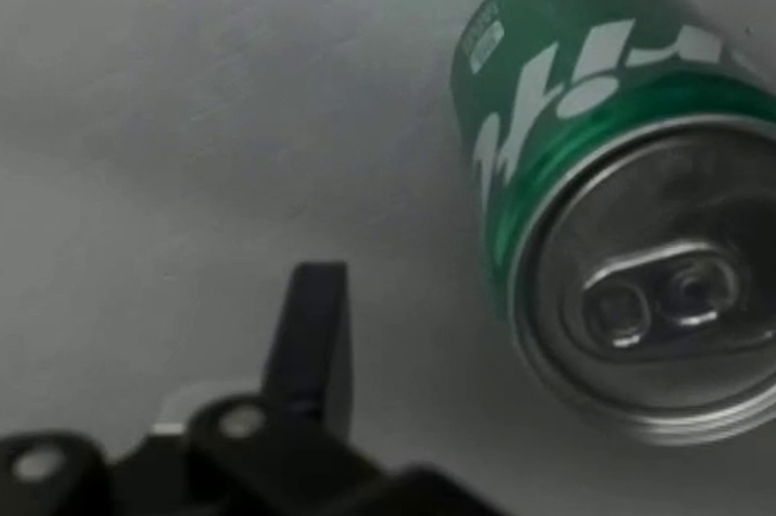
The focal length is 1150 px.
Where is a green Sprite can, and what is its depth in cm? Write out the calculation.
Position in the image: (673, 228)
Opposite edges: (513, 335), (759, 81)
Apparent size = √((759 − 513)² + (335 − 81)²) = 354 px
Real size ≈ 5.1 cm
Depth = focal length × real size / apparent size = 1150 × 5.1 / 354 = 16.6 cm
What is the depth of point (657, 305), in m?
0.167
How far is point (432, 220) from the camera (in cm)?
27.5
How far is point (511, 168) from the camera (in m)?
0.175
